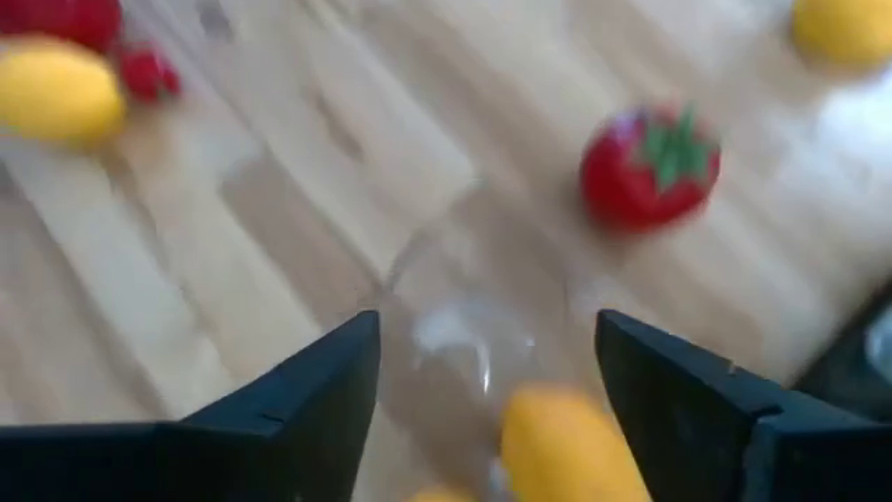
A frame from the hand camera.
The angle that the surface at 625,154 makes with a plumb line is 65 deg.
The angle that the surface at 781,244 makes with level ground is 0 deg.
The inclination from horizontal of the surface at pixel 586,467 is 2 deg.
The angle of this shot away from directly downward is 14 deg.
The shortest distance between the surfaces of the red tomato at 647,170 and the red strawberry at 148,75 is 25.0 cm.
